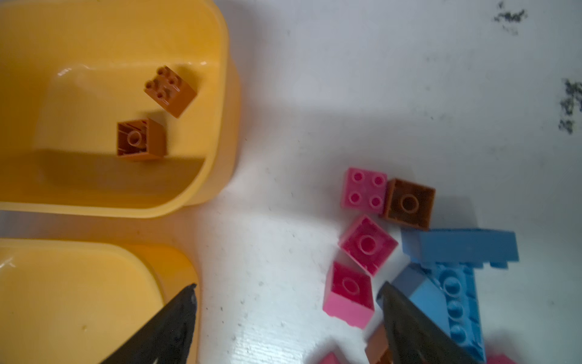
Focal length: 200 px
<question>If the brown lego near (x=166, y=89) were shoved to the right across the picture, would it head toward the edge or the middle?</question>
<answer>the middle</answer>
<question>Suppose the image were accidentally flipped top-to-bottom. On which side of centre would the brown lego near (x=166, y=89) then be, right or left?</question>
<answer>left</answer>
